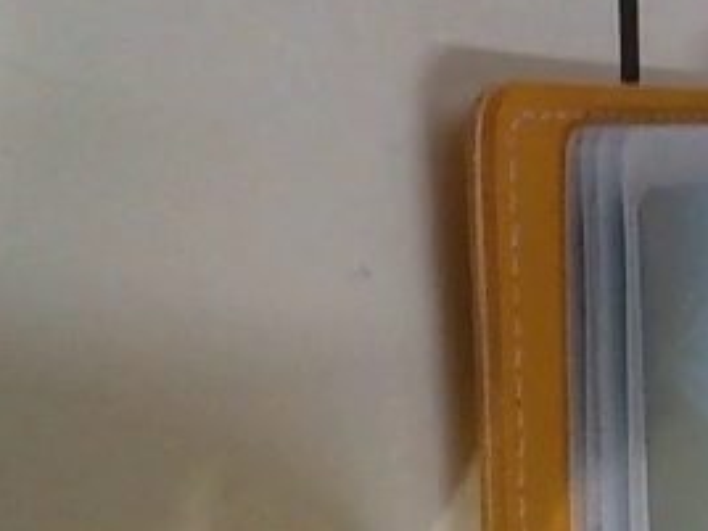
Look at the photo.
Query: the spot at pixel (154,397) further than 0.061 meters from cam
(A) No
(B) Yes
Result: B
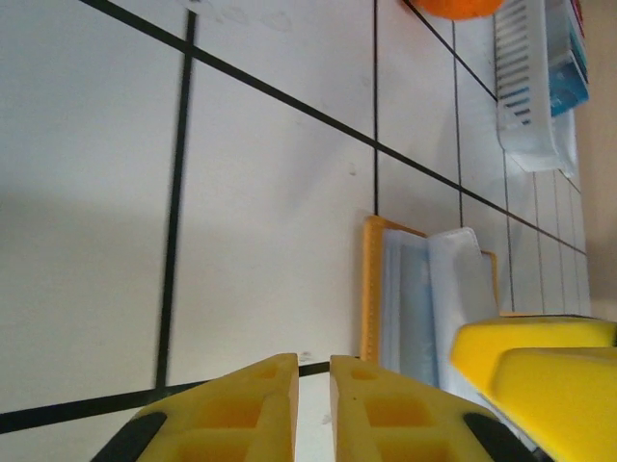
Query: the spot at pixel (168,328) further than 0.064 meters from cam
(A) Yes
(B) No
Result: A
